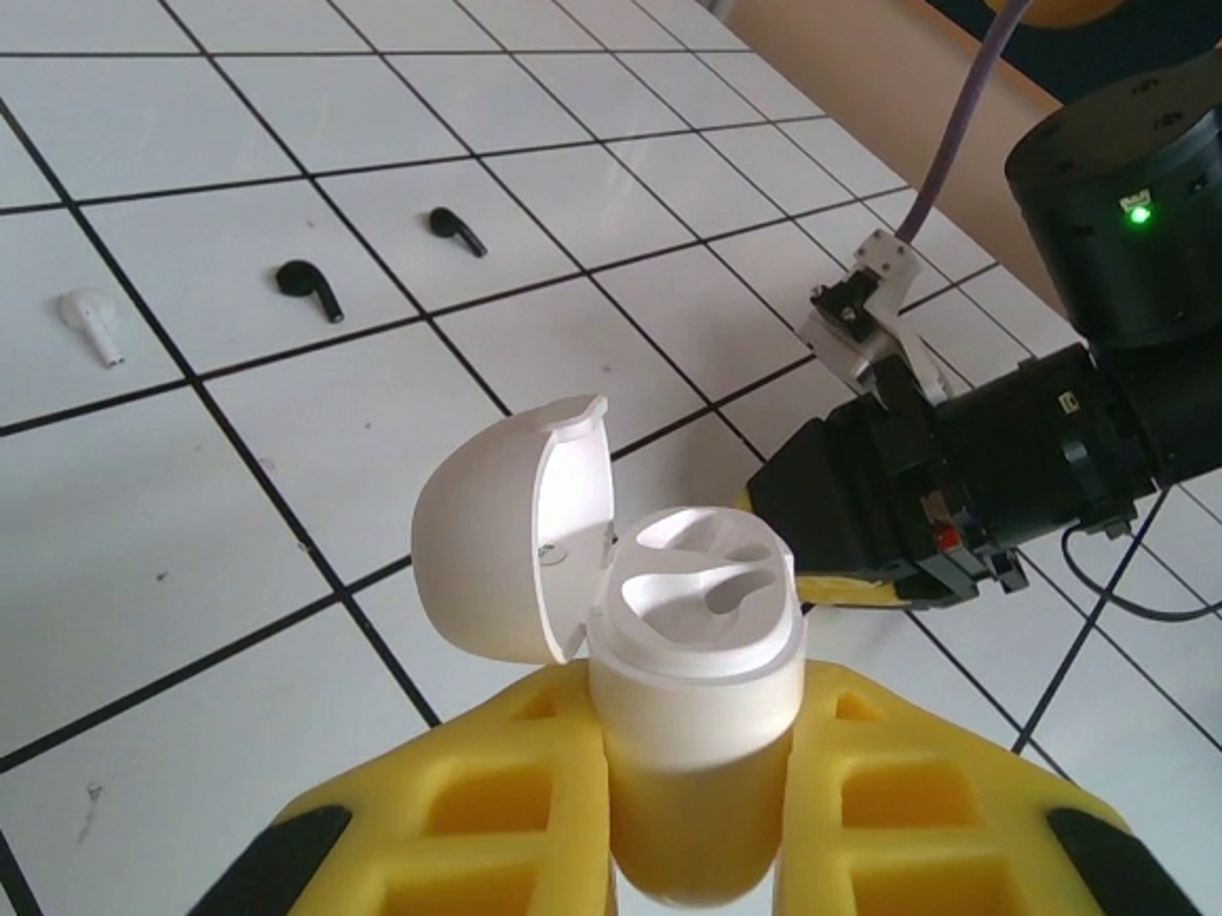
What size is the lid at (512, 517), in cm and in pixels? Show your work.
Actual size ≈ 2.7 cm
Edges: (512, 416), (512, 659)
Size in pixels = 659 - 416 = 243 px
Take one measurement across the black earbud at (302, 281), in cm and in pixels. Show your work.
Actual size ≈ 2.8 cm
Edges: (279, 268), (337, 302)
Size in pixels = √((337 - 279)² + (302 - 268)²) = 67 px
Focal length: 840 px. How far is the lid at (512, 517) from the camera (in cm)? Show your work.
Distance from the camera = focal length · actual size / size in pixels = 840 · 2.7 / 243 = 9.3 cm
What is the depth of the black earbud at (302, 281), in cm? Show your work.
Distance from the camera = focal length · actual size / size in pixels = 840 · 2.8 / 67 = 35.1 cm
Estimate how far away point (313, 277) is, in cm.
34.3
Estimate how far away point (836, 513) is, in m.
0.29
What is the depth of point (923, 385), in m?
0.30
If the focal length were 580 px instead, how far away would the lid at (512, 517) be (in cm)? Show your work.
Distance from the camera = focal length · actual size / size in pixels = 580 · 2.7 / 243 = 6.4 cm
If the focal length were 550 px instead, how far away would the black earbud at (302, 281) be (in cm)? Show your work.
Distance from the camera = focal length · actual size / size in pixels = 550 · 2.8 / 67 = 23.0 cm
